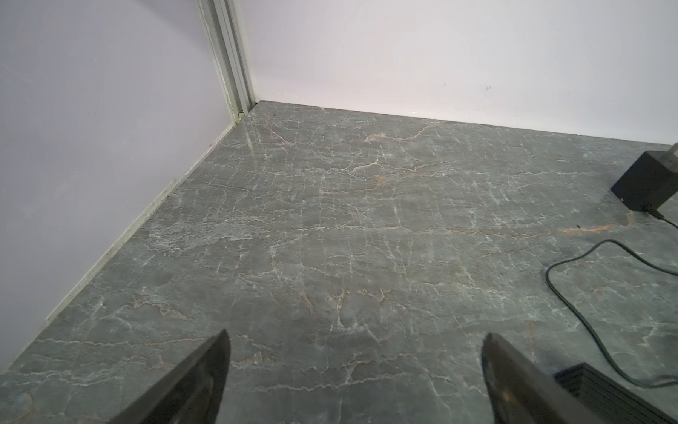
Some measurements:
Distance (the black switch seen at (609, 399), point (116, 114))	443 mm.
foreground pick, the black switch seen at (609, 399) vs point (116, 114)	The black switch seen at (609, 399).
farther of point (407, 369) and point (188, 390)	Point (407, 369).
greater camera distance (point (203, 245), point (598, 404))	Point (203, 245).
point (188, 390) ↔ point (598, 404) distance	199 mm.
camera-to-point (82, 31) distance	232 mm.
